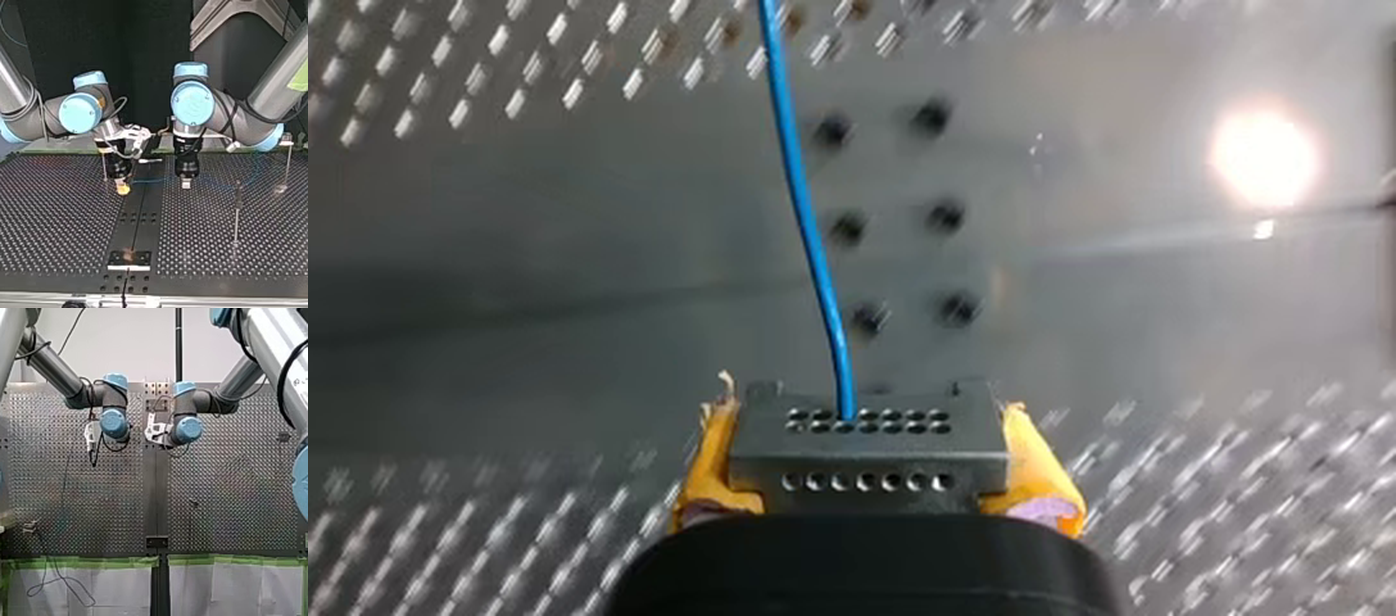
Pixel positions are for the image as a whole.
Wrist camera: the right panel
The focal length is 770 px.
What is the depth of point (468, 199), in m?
0.254
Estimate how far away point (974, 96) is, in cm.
22.8
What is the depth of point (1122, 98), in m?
0.223
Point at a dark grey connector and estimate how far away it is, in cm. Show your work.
Position in the image: (871, 435)
Opposite edges: (729, 446), (1004, 446)
Apparent size = 1004 - 729 = 275 px
Actual size ≈ 4.0 cm
Depth = focal length · actual size / apparent size = 770 · 4.0 / 275 = 11.2 cm
